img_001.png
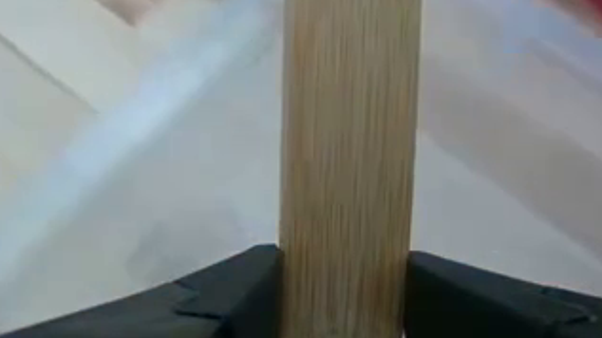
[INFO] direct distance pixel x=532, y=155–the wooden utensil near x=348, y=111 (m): 0.21
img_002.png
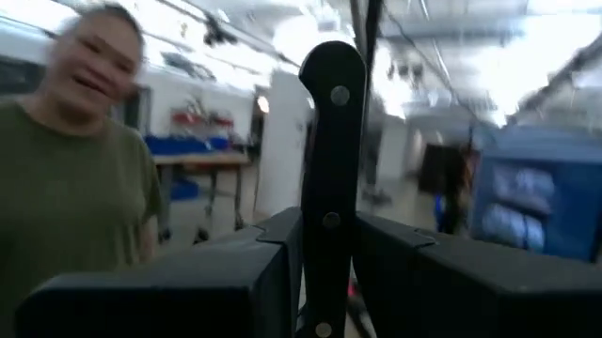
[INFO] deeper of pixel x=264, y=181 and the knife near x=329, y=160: pixel x=264, y=181
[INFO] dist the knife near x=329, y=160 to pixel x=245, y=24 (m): 4.52
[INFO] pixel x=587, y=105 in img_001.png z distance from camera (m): 0.30
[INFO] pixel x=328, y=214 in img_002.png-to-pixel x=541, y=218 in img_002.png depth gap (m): 0.86
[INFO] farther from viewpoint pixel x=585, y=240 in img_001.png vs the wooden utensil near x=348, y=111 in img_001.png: pixel x=585, y=240 in img_001.png
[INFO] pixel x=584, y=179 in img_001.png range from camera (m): 0.28
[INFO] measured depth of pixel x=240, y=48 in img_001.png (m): 0.30
